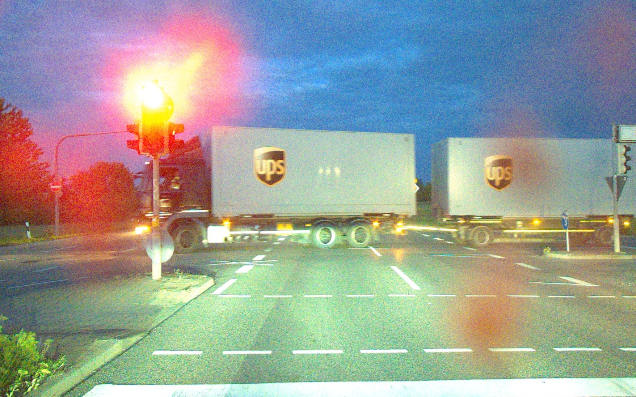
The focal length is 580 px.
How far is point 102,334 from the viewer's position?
252 inches

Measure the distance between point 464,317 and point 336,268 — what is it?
21.1 ft

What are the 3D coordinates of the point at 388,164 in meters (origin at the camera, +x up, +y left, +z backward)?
(1.16, -2.55, -21.15)

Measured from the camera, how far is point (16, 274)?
1410cm

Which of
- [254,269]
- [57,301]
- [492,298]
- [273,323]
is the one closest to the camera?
[273,323]

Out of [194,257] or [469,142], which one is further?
[469,142]

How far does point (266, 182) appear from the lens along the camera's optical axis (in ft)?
64.8

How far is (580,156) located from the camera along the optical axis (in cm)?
2194

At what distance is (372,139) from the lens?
20989 mm

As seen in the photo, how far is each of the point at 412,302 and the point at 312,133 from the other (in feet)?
39.1

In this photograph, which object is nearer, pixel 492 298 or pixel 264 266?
pixel 492 298

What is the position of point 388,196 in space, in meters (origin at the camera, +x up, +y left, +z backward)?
(0.08, -2.55, -21.10)

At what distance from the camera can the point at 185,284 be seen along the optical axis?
10439mm

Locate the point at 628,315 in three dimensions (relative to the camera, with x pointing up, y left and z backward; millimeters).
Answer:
(-1597, -4449, -8234)

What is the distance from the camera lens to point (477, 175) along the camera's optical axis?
21.7 meters

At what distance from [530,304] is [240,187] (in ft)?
39.8

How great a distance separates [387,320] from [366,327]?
21.4 inches

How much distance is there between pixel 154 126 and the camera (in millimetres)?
10371

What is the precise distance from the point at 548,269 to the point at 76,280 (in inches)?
424

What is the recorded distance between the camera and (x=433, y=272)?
13.3 m

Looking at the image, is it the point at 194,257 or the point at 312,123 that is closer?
the point at 194,257

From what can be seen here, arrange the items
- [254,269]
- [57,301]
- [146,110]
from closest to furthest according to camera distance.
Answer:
[57,301] < [146,110] < [254,269]

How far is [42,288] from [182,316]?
4.54 meters
